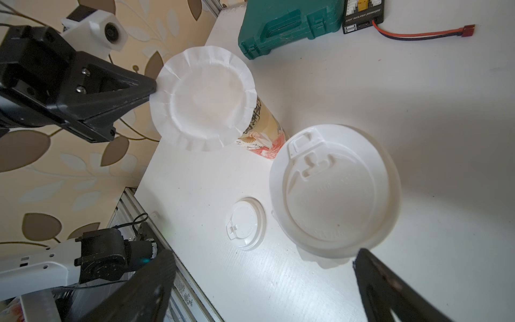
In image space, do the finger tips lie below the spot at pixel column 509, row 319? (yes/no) No.
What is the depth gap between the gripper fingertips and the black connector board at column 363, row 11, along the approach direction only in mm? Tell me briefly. About 349 mm.
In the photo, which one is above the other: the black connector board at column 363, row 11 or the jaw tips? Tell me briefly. In the photo, the black connector board at column 363, row 11 is above the jaw tips.
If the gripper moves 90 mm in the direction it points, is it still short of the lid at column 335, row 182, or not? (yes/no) no
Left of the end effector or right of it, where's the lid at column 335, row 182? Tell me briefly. Looks like right.
